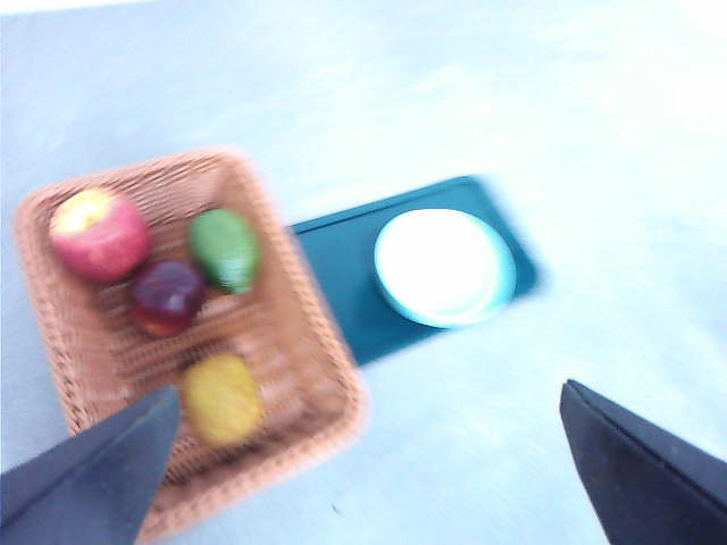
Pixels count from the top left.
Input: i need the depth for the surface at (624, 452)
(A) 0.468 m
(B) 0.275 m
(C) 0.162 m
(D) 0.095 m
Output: (D) 0.095 m
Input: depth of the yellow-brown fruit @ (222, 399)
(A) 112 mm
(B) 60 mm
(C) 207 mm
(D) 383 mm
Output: (D) 383 mm
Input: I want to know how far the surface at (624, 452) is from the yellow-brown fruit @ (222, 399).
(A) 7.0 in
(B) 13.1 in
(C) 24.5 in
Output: (B) 13.1 in
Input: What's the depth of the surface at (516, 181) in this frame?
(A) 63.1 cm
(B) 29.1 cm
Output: (A) 63.1 cm
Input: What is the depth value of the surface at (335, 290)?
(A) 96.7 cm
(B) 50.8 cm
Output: (B) 50.8 cm
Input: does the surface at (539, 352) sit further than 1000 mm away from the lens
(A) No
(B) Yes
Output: (A) No
